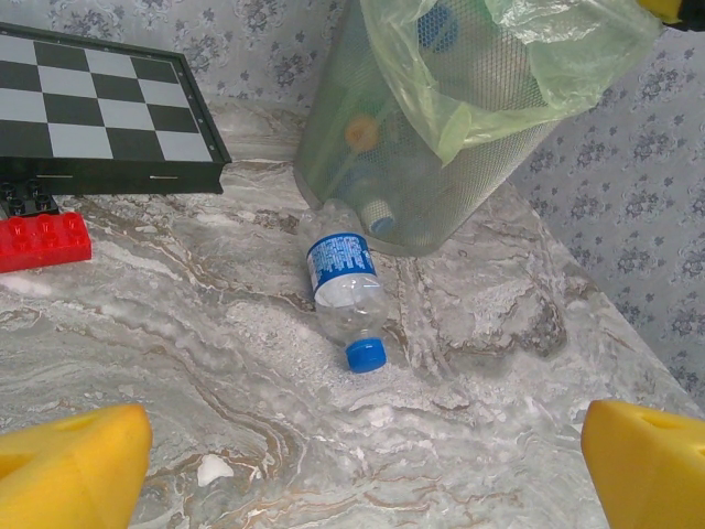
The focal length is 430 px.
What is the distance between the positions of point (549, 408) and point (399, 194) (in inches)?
10.24

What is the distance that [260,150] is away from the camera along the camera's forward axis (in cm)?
49.8

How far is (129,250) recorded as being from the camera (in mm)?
344

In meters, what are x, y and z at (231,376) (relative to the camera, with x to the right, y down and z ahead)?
(-0.092, 0.081, 0.314)

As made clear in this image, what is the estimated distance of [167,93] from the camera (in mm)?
426

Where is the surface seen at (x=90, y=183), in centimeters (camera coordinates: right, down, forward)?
(-21.9, -6.7, 35.1)

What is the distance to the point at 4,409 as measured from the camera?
24.5 centimetres

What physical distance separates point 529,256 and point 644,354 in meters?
0.196

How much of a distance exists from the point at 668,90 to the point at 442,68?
50.0cm

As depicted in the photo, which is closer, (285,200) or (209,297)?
(209,297)

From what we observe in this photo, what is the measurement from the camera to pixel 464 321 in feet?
1.505

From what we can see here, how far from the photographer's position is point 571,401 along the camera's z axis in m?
0.449

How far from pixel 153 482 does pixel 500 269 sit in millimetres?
442

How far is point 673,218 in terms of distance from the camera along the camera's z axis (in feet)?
2.034

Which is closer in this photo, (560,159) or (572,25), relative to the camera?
(572,25)

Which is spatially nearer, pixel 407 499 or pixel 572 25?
pixel 572 25

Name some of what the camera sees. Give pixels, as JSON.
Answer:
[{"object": "blue-capped clear bottle", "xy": [344, 289]}]

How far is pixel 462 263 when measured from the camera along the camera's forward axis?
0.522 metres
